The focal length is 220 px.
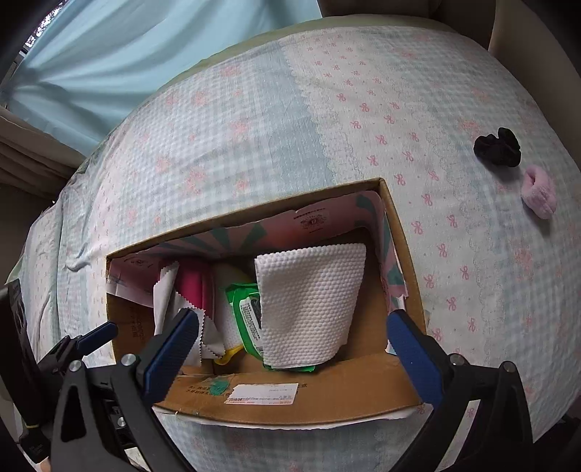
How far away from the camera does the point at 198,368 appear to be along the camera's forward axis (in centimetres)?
25.0

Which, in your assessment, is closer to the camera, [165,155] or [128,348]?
[128,348]

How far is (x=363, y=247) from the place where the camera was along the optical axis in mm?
189

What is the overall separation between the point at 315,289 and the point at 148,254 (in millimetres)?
182

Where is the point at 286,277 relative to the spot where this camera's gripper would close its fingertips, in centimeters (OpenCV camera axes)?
(-0.4, -1.5, 4.0)

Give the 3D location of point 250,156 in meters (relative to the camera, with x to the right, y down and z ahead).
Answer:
(-0.058, -0.131, 0.293)

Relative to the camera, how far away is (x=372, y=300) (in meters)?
0.215

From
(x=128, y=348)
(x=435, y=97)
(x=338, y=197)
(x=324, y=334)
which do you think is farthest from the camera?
(x=435, y=97)

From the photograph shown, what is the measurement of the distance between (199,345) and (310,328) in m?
0.118

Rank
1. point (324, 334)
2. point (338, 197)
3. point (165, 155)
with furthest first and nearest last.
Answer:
1. point (165, 155)
2. point (324, 334)
3. point (338, 197)

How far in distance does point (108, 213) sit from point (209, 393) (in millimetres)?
458

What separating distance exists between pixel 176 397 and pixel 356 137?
372mm

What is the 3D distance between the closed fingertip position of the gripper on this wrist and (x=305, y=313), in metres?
0.055

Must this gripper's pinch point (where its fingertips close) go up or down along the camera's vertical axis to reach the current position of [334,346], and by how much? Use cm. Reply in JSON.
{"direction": "down", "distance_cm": 5.3}

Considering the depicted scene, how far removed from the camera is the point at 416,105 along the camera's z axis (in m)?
0.238

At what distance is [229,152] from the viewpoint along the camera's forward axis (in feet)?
0.996

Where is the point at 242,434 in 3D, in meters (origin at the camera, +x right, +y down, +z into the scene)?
(-0.066, 0.253, 0.221)

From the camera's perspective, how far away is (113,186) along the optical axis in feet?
1.315

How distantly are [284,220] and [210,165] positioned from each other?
0.685ft

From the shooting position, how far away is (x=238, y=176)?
291 millimetres

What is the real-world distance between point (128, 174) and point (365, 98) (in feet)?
1.633

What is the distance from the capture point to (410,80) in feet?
0.804

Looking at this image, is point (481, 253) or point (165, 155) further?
point (165, 155)

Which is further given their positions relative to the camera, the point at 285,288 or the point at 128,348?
the point at 128,348

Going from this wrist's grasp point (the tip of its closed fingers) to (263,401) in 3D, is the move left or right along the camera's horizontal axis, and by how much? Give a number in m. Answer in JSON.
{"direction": "left", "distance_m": 0.025}

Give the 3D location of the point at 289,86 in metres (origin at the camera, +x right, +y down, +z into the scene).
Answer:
(-0.001, -0.270, 0.301)

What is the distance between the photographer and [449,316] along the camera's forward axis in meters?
0.191
